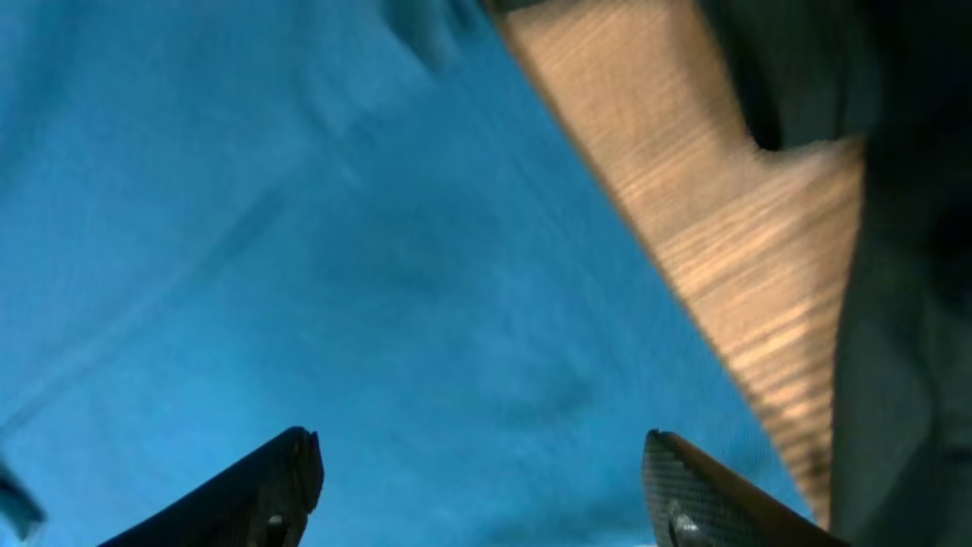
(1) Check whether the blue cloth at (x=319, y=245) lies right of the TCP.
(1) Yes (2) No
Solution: 2
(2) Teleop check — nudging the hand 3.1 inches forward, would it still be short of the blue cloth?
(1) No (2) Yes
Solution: 2
